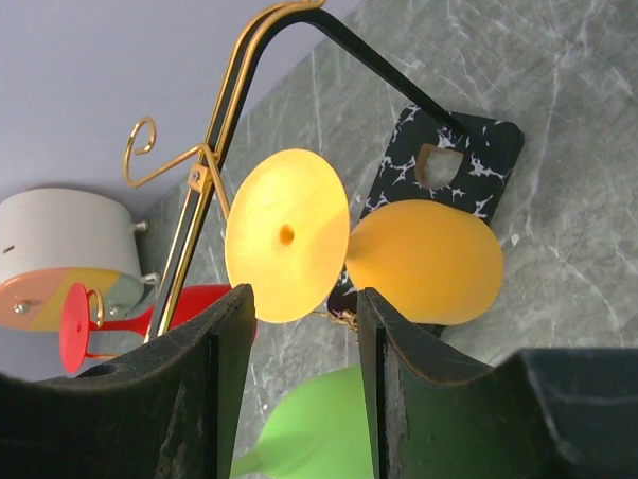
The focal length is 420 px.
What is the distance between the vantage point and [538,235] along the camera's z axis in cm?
38.4

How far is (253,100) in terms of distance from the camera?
0.676 m

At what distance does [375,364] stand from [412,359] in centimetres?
3.6

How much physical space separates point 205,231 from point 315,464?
1.773 ft

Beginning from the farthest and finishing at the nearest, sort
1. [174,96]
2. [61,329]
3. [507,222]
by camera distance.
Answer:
1. [174,96]
2. [507,222]
3. [61,329]

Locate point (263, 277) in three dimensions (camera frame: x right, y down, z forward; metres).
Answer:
(-0.025, 0.017, 0.186)

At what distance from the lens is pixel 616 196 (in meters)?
0.349

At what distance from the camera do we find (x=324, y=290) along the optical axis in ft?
0.540

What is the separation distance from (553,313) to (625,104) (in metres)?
0.191

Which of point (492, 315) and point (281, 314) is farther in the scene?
point (492, 315)

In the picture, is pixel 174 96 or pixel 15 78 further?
pixel 174 96

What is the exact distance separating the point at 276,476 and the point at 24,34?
1.807ft

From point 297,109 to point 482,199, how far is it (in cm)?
32.7

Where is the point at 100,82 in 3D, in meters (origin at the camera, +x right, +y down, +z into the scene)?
(-0.301, -0.217, 0.571)

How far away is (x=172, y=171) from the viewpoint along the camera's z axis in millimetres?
783

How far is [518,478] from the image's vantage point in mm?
41

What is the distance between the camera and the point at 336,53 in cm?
58.4

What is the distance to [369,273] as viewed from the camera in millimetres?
223

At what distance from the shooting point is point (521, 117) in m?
0.408

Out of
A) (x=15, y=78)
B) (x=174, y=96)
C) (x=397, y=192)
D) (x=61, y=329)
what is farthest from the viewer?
(x=174, y=96)

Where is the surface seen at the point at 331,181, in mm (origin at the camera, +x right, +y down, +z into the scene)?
(5, -23, 167)

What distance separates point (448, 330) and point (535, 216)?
0.140 m

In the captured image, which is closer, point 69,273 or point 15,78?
point 15,78
